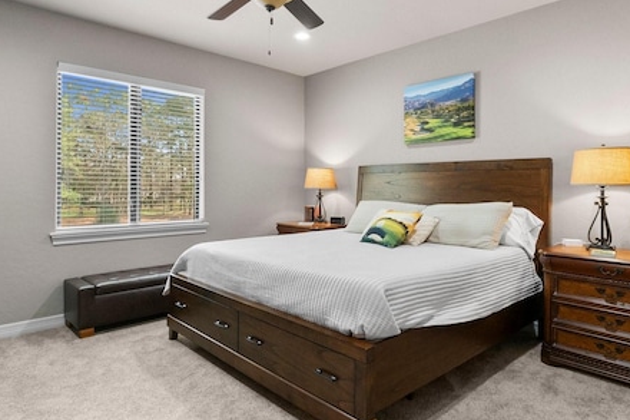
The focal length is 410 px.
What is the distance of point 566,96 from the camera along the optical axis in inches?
124

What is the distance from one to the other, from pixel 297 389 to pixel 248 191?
3.07m

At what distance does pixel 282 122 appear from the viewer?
520 cm

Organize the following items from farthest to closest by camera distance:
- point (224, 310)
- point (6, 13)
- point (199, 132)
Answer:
1. point (199, 132)
2. point (6, 13)
3. point (224, 310)

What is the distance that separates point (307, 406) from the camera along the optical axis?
2058 mm

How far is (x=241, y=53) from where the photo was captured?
4491 mm

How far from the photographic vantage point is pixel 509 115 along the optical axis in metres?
3.48

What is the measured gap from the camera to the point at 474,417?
2.12m

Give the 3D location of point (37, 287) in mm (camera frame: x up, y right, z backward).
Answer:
(-631, -2288, -3496)

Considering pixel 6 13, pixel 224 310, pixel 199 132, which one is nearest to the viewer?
pixel 224 310

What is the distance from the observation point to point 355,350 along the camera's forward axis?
5.97ft

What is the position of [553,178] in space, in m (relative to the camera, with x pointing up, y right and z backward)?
(0.26, 1.92, -3.25)

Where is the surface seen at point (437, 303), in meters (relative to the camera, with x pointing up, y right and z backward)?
(-0.48, 0.64, -2.15)

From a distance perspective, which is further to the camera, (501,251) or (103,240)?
(103,240)

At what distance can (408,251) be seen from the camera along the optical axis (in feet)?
9.35

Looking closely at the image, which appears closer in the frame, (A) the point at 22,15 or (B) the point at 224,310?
(B) the point at 224,310

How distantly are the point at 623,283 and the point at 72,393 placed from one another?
10.7 ft

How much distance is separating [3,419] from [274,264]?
5.08 ft

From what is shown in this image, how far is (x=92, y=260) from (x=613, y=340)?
4.04 meters

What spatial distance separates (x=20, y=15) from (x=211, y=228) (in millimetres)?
2505

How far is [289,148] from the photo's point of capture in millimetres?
5308

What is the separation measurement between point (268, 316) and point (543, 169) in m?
2.48

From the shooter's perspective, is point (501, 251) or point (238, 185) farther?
point (238, 185)
